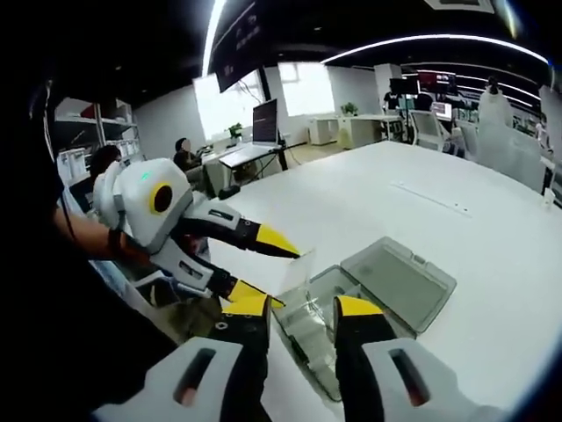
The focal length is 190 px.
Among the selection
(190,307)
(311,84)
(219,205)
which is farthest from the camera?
(311,84)

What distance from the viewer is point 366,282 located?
0.812 ft

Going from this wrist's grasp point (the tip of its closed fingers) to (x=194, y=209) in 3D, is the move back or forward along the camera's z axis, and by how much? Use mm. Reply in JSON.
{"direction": "forward", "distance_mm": 43}

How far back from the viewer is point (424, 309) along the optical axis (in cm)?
18.4

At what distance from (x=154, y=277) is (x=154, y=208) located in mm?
799

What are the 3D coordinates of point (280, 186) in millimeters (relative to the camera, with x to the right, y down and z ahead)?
(-55, -105, 709)

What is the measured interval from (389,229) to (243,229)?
32.9cm

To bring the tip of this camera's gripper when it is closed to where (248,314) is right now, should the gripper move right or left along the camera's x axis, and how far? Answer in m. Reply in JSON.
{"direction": "left", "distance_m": 0.036}

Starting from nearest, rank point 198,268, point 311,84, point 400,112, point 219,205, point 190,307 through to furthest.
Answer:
1. point 198,268
2. point 219,205
3. point 190,307
4. point 400,112
5. point 311,84

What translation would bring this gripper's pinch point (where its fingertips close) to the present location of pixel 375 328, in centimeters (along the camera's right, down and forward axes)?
(2.5, -0.3, -6.1)

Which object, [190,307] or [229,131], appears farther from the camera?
[229,131]

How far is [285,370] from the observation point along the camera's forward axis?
17.5cm

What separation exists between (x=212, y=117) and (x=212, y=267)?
4850 mm

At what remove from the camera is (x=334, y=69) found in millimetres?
4474

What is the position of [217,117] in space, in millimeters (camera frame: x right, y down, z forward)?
(-1936, -2413, 3894)

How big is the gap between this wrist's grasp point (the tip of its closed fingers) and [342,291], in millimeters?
167

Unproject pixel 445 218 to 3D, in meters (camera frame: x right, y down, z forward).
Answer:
(0.375, 0.011, 0.350)

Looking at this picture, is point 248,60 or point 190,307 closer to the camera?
point 248,60

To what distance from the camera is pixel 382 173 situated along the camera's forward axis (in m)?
0.64

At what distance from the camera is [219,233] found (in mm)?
175

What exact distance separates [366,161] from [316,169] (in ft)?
0.80

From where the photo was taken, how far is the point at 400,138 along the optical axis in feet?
12.62

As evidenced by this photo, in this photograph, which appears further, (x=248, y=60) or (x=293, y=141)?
(x=293, y=141)

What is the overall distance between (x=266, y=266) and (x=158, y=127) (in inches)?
195.20

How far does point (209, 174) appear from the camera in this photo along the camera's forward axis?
99.21 inches

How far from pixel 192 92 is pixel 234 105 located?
1196 millimetres

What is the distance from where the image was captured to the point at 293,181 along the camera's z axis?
2.399 feet
